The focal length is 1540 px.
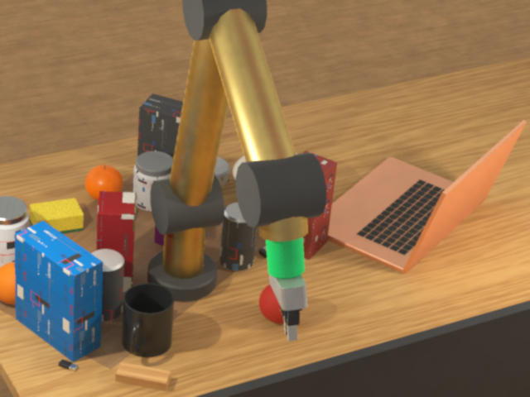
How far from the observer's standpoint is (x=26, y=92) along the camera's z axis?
15.257 ft

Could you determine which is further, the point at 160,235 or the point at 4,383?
the point at 4,383

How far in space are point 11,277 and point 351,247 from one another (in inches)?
27.01

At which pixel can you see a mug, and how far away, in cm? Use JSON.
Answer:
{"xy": [147, 320], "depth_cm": 268.1}

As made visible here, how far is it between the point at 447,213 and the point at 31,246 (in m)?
0.829

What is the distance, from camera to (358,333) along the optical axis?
283.3 cm

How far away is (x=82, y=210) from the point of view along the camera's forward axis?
3.091 m

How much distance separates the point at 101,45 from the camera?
4936 mm

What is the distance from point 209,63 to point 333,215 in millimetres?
692

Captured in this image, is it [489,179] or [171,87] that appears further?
[171,87]

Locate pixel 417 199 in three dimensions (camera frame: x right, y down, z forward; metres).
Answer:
(0.318, 0.003, 3.201)

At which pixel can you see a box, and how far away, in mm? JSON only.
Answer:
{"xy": [118, 227], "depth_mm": 2795}

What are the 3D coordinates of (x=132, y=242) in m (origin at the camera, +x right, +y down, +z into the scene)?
(-0.242, 0.081, 2.815)

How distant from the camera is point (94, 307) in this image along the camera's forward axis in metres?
2.675

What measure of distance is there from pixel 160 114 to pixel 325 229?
419 mm

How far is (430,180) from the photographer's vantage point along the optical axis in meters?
3.268

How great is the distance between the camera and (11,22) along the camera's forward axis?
5.012m

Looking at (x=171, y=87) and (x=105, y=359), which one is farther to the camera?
(x=171, y=87)

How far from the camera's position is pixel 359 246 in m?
3.044
